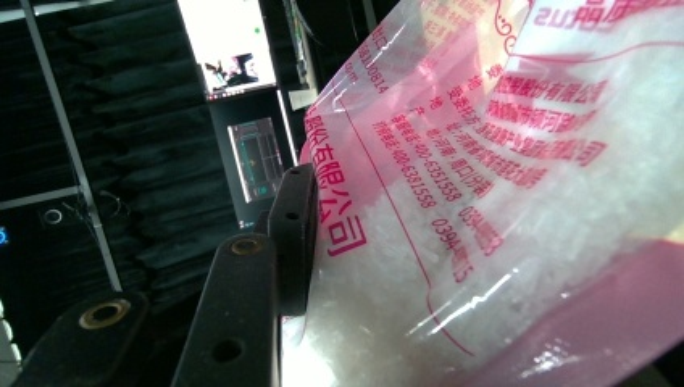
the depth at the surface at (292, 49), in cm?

157.1

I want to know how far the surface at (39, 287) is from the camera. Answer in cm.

199.8

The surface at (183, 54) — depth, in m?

1.805

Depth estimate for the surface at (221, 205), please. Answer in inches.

76.5

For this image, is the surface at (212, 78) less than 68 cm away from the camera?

No

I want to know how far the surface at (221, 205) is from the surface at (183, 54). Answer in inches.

32.2

